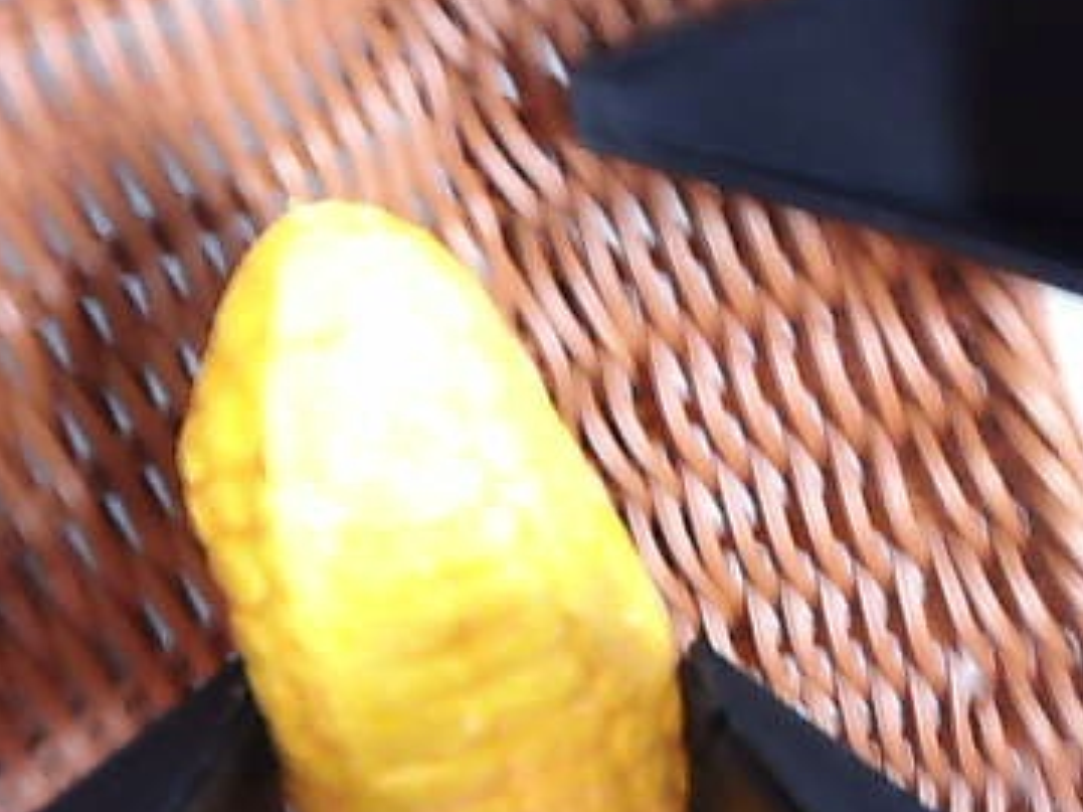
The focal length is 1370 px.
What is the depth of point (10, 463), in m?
0.187
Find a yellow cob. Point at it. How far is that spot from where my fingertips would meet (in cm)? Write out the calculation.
Where the fingertips would meet: pixel (481, 689), depth: about 13.3 cm
Yellow cob: pixel (447, 620), depth: about 15.3 cm
Ahead = object depth - fingertip depth = 15.3 - 13.3 = 2.0 cm
Right of the fingertips: about -0.4 cm
Down from the fingertips: about -0.4 cm
Distance = sqrt(ahead^2 + right^2 + down^2) = sqrt(2.0^2 + (-0.4)^2 + (-0.4)^2) = 2.1 cm
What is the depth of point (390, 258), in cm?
15.8
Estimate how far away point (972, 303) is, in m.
0.192
